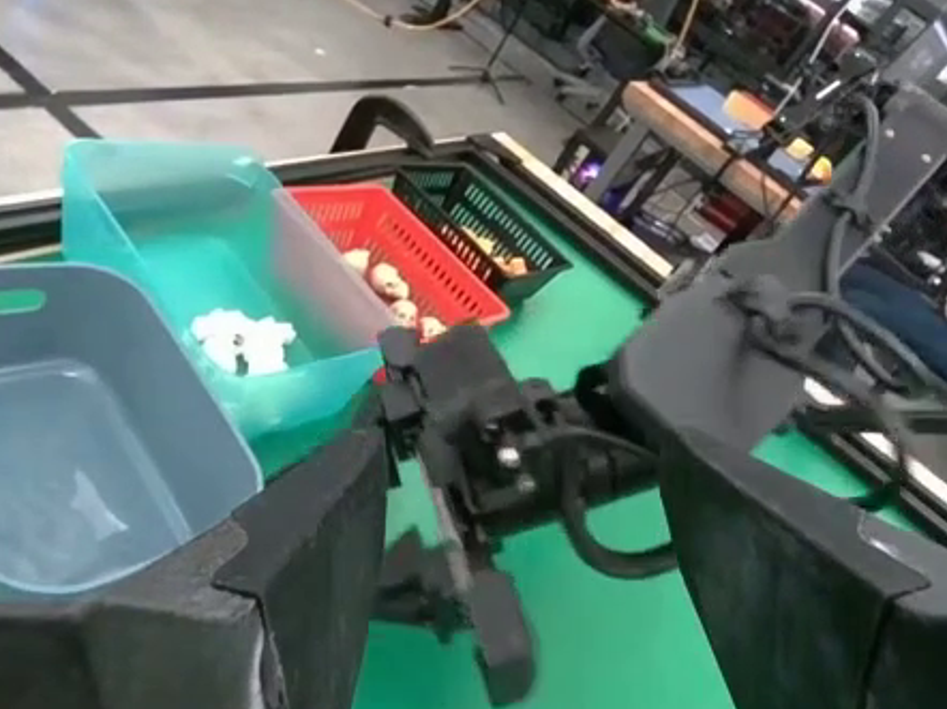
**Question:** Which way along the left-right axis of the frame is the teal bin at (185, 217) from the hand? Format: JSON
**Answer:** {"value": "left"}

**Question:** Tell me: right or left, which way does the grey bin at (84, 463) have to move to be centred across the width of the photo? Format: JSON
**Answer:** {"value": "right"}

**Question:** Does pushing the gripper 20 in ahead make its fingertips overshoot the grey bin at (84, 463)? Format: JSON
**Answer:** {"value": true}

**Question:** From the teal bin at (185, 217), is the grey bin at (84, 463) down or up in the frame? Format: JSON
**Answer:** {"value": "down"}

